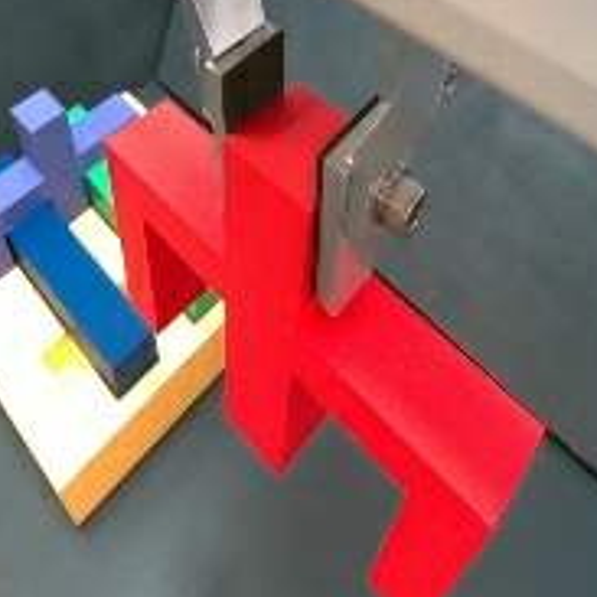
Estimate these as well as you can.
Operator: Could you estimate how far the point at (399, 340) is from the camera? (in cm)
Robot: 15 cm.
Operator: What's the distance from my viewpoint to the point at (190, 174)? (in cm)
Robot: 18 cm.
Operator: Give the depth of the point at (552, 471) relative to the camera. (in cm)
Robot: 42 cm.
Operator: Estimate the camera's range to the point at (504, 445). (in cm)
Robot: 14 cm.
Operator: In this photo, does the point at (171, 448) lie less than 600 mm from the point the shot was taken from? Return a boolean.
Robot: True
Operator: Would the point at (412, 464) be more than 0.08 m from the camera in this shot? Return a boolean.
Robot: True
